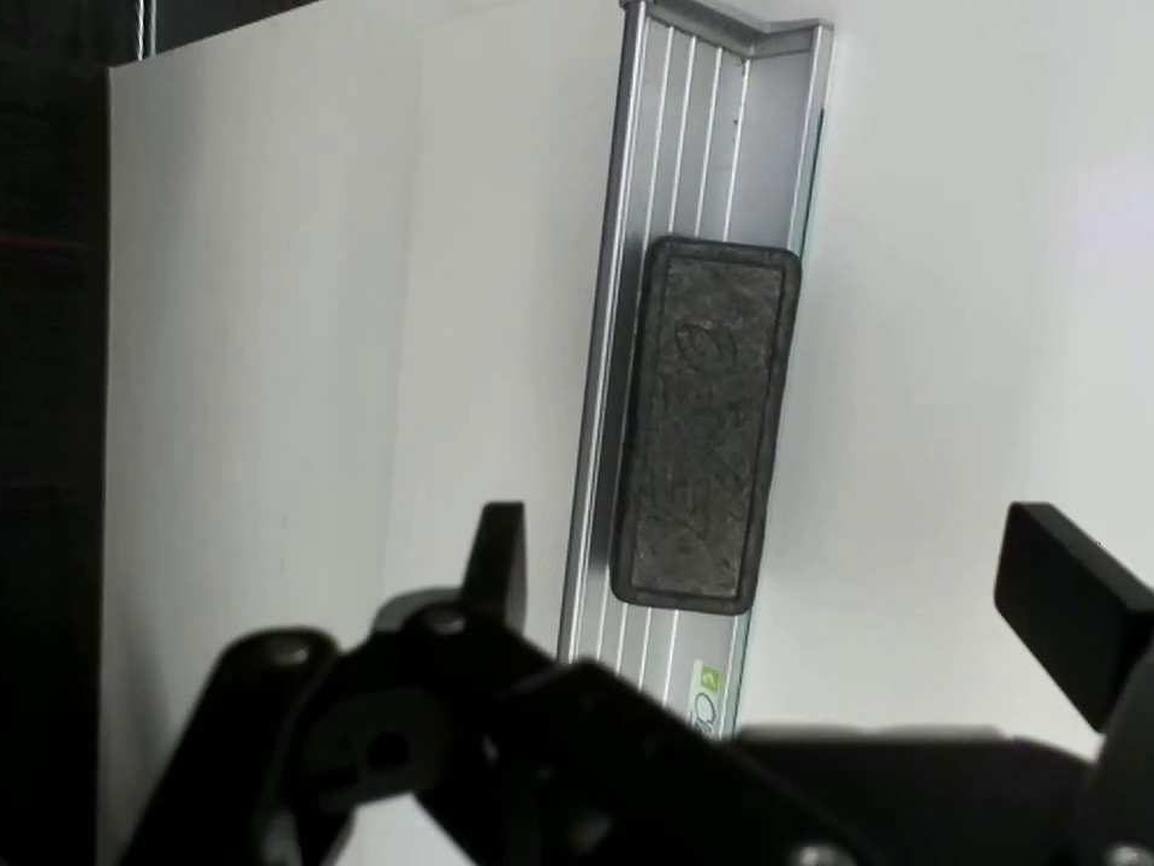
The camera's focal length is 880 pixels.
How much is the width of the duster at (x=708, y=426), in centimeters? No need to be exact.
6
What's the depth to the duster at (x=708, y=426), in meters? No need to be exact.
0.32
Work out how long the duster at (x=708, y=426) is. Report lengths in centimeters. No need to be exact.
13
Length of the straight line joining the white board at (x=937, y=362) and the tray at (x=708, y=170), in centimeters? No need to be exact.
11
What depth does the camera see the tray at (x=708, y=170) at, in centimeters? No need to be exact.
34
